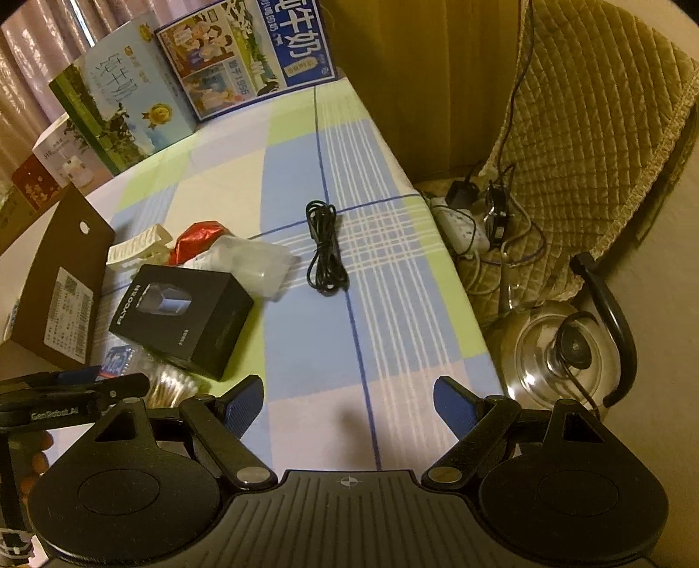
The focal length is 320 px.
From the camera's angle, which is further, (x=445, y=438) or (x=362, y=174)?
(x=362, y=174)

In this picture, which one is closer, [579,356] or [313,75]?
[579,356]

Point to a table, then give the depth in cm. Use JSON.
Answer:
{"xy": [297, 153], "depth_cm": 38.9}

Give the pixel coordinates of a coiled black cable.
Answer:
(326, 245)

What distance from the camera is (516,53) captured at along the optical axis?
546 millimetres

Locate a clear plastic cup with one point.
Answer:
(254, 262)

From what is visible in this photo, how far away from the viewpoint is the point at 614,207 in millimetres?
396

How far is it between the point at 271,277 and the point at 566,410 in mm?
252

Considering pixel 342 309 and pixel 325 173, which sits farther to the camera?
pixel 325 173

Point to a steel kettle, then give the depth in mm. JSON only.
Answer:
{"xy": [564, 354], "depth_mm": 300}

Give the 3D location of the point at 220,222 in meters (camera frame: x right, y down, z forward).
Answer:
(-0.146, -0.091, 0.352)

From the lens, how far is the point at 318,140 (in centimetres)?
39.6

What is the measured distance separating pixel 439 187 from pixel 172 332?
2.250 feet

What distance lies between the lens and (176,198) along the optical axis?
0.404 meters

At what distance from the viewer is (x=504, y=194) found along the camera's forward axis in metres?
0.571

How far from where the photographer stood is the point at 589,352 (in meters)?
0.288

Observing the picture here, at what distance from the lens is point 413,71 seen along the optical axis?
1.923 feet

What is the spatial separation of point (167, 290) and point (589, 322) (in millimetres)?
501

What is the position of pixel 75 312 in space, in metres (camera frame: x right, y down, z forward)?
(-0.317, 0.013, 0.284)

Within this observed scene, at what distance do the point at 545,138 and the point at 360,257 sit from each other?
1.825 feet

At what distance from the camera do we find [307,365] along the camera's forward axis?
0.246 m

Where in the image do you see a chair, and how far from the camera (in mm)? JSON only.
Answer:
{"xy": [590, 144], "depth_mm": 410}
